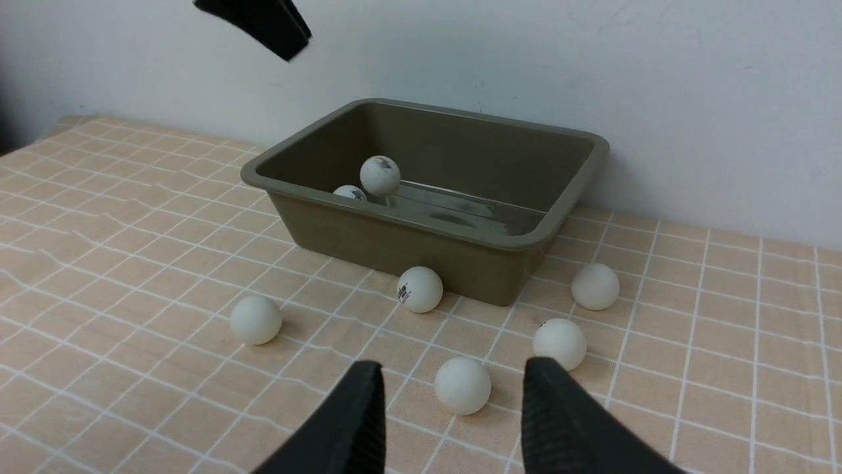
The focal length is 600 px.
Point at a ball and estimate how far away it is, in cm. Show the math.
Location: (463, 380)
Endpoints: (436, 373), (488, 399)
Span in the image = √((488 - 436)² + (399 - 373)²) = 58 px
True span ≈ 4.0 cm
Depth = focal length × true span / span in the image = 600 × 4.0 / 58 = 41.4 cm
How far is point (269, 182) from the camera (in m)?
0.548
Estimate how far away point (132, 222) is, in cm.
67.0
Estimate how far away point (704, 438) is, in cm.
41.3
